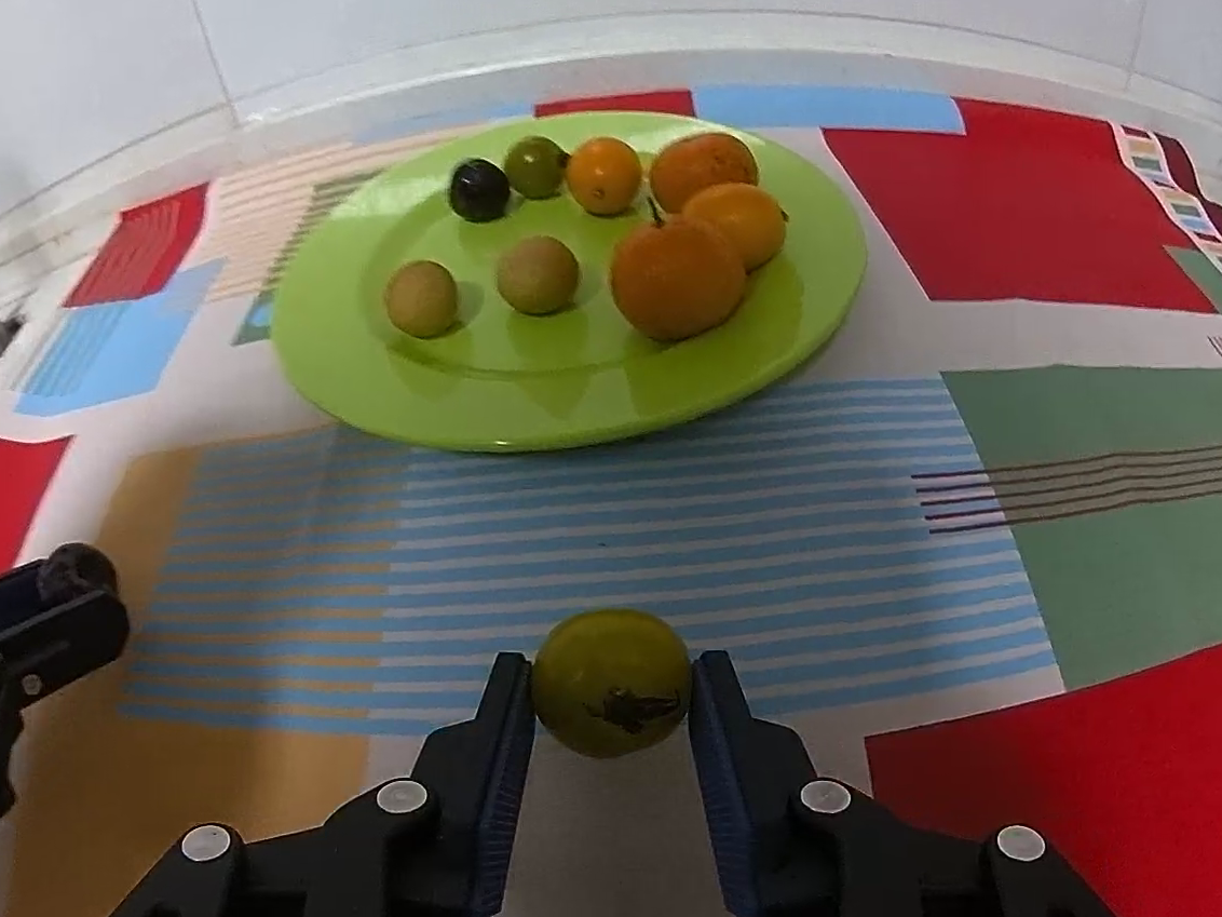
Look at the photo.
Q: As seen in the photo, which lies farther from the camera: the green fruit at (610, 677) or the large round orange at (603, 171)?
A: The large round orange, by depth.
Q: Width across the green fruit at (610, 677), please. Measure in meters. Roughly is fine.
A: Close to 0.03 m.
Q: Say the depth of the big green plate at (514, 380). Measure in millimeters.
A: Roughly 195 mm from the viewpoint.
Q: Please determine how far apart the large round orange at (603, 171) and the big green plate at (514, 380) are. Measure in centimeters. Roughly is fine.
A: Approximately 10 cm.
